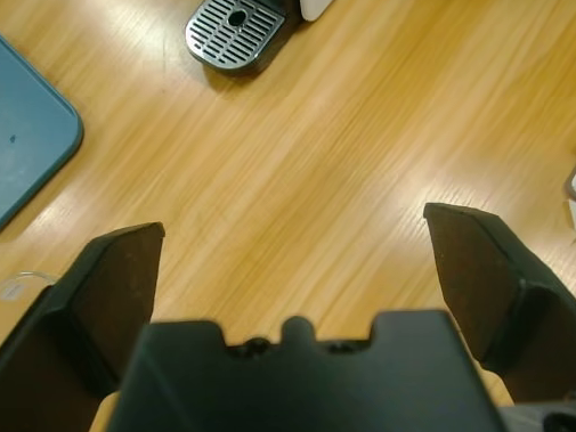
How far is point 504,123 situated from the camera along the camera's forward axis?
0.990 ft

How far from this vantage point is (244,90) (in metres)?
0.35

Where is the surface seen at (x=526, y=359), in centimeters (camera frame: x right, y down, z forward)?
(5.5, 3.3, 7.4)

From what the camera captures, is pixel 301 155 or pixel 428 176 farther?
pixel 301 155

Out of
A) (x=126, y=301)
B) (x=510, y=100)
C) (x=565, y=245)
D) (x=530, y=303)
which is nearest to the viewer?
(x=530, y=303)

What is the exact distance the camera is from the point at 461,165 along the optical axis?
0.30m

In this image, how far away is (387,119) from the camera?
0.32 meters

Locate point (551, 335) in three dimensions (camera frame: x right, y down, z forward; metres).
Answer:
(0.056, 0.025, 0.068)

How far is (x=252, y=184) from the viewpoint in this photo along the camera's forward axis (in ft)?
1.06

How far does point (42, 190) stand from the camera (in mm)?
352

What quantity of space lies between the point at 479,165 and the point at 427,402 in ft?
0.99

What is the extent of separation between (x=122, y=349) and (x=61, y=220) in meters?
0.31

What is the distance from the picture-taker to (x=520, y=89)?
308 millimetres

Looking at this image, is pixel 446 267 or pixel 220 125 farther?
pixel 220 125

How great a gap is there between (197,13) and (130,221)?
0.21m

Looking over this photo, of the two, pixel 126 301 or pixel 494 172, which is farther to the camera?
pixel 494 172

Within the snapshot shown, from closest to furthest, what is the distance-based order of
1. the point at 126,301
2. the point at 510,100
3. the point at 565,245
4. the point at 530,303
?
the point at 530,303, the point at 126,301, the point at 565,245, the point at 510,100

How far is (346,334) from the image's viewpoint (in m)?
0.28

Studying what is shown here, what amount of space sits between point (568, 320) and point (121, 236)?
0.357 feet

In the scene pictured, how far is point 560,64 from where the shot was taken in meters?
0.31

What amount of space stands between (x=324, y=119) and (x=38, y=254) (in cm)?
30.8

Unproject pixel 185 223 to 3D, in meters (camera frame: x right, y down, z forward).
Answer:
(-0.097, 0.008, 0.321)

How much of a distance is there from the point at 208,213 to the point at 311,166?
0.11 meters
